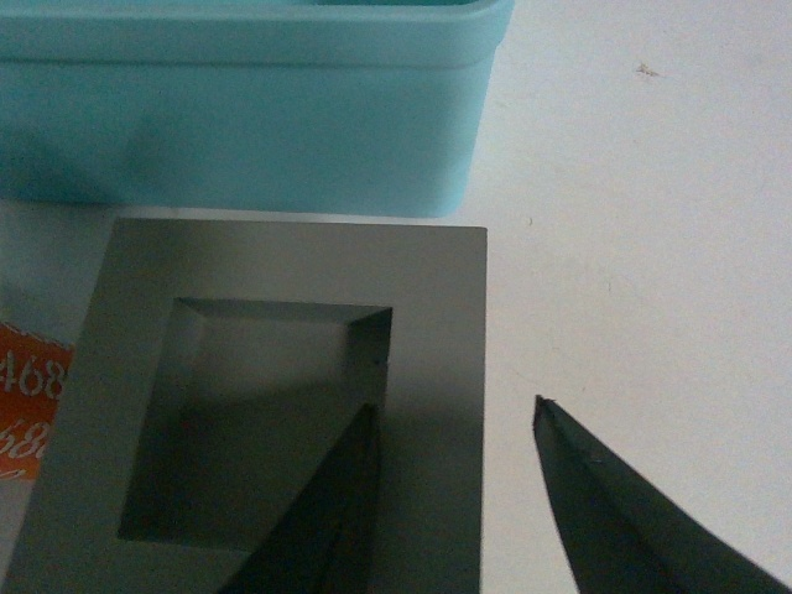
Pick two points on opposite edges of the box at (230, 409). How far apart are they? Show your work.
Physical size ~ 8.6 cm
Edges: (60, 406), (482, 414)
Size in the image = sqrt((482 - 60)**2 + (414 - 406)**2) = 422 px
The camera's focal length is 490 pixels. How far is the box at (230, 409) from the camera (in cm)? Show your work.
Distance = focal length * physical size / size in the image = 490 * 8.6 / 422 = 10.0 cm
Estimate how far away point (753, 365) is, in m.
0.176
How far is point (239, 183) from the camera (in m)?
0.186
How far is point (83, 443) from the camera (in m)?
0.098
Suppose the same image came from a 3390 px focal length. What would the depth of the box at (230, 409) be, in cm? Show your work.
Distance = focal length * physical size / size in the image = 3390 * 8.6 / 422 = 69.1 cm
